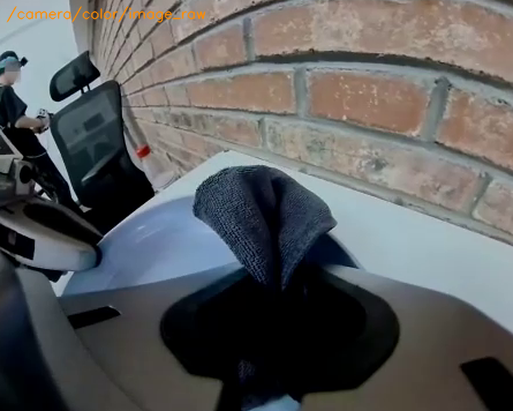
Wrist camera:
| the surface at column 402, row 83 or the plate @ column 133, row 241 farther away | plate @ column 133, row 241 |
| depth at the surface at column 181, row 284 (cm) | 7.6 |
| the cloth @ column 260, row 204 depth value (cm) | 9.8 |
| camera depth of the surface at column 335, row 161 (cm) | 16.9 |
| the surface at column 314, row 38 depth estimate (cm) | 9.8 |
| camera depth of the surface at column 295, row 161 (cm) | 21.2 |
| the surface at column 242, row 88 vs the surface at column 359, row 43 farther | surface at column 242, row 88 |
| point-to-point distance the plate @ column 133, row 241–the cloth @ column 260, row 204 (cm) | 19.3 |
